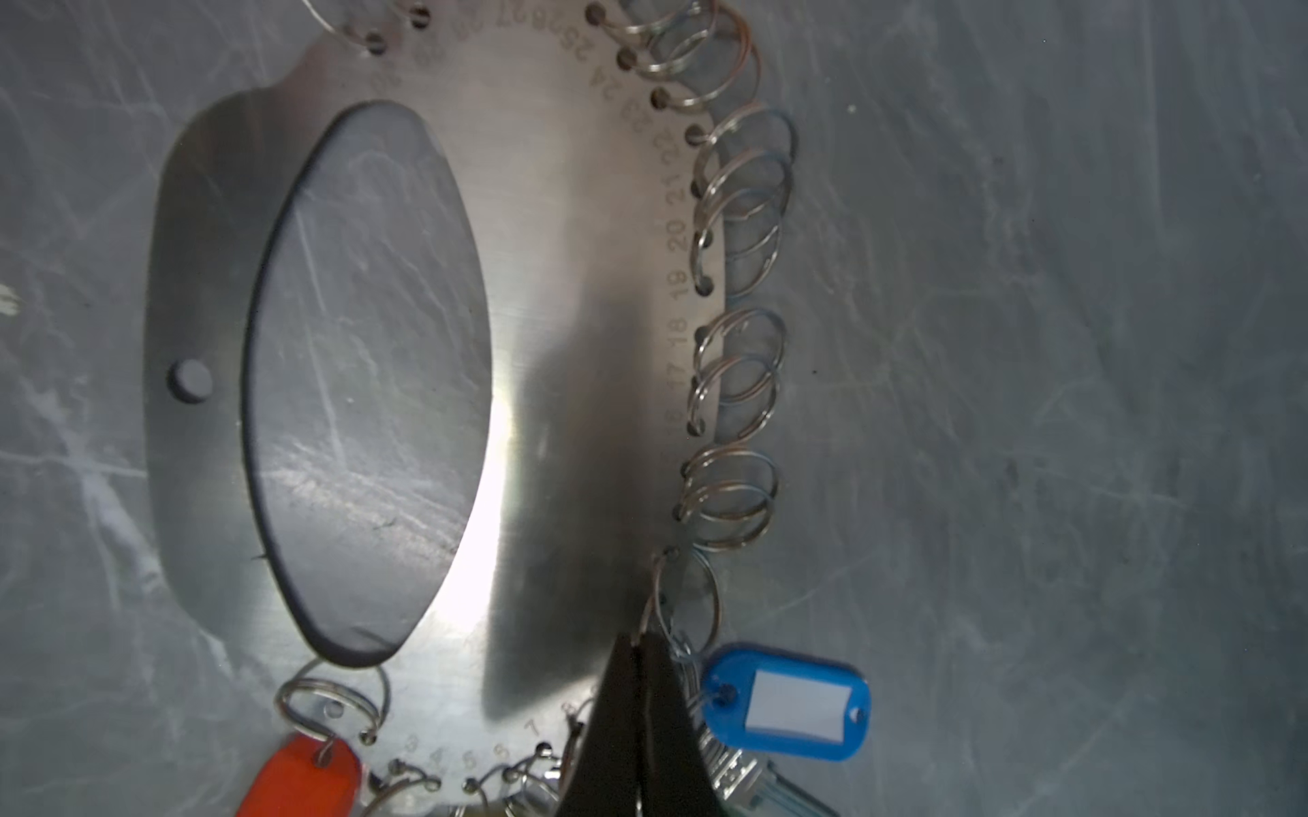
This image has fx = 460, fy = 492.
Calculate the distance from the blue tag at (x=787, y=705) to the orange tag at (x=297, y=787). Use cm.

11.7 centimeters

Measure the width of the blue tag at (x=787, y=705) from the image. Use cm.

2.5 centimeters

